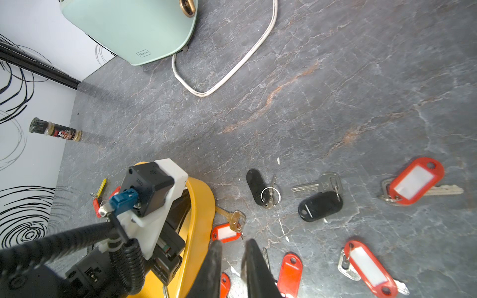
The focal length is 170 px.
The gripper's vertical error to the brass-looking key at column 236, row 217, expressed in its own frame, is 0.102 meters down.
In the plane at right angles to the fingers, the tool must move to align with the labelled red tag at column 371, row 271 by 0.131 meters right and 0.081 meters down.
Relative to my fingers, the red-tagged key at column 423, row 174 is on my right.
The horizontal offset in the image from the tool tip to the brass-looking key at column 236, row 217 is 0.002 meters right.
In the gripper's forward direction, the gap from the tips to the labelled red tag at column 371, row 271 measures 0.032 meters.
